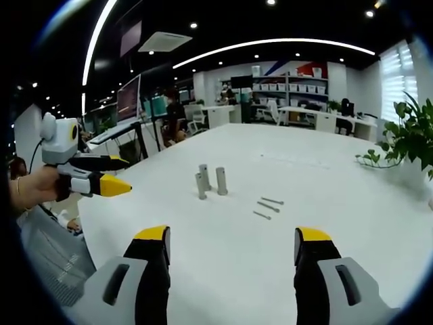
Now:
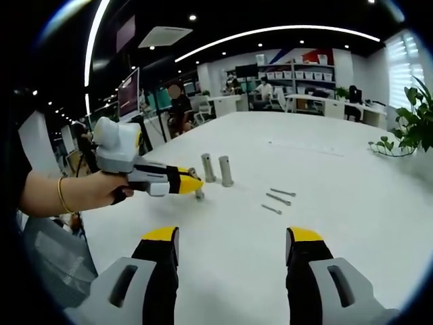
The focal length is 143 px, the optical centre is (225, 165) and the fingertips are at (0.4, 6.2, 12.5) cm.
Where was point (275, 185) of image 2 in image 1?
[266, 194]
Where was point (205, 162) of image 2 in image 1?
[202, 172]
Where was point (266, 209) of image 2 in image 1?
[257, 215]
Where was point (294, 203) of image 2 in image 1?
[282, 210]
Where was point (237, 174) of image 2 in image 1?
[232, 183]
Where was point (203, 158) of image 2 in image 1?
[201, 168]
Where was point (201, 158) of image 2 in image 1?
[199, 168]
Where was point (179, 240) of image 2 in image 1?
[171, 239]
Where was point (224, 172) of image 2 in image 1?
[220, 182]
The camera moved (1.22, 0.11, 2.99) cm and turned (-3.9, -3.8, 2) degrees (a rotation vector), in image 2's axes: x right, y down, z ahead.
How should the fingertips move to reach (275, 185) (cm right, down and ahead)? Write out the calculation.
Match in image 1: (266, 194)
Lens distortion: small
Corrected for the turn = (266, 194) rotated by (3.9, 3.8, -2) degrees = (277, 183)
Disparity in x = 277 - 275 = 2 px, too small to triangulate
Depth by eye ≈ 28.2 cm
Right of the camera ≈ 10.3 cm
Down from the camera ≈ 4.1 cm
From the fingertips = (right, down, depth) - fingertips = (10.3, 4.1, 28.2) - (0.4, 6.2, 12.5) = (9.9, -2.1, 15.7) cm
Between the fingers? no
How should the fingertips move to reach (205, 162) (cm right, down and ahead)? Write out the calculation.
Match in image 1: (202, 172)
Lens distortion: small
Corrected for the turn = (202, 172) rotated by (3.9, 3.8, -2) degrees = (212, 163)
Disparity in x = 212 - 205 = 7 px, too small to triangulate
Depth by eye ≈ 30.5 cm
Right of the camera ≈ -4.4 cm
Down from the camera ≈ -0.5 cm
From the fingertips = (right, down, depth) - fingertips = (-4.4, -0.5, 30.5) - (0.4, 6.2, 12.5) = (-4.8, -6.7, 18.0) cm
Between the fingers? no
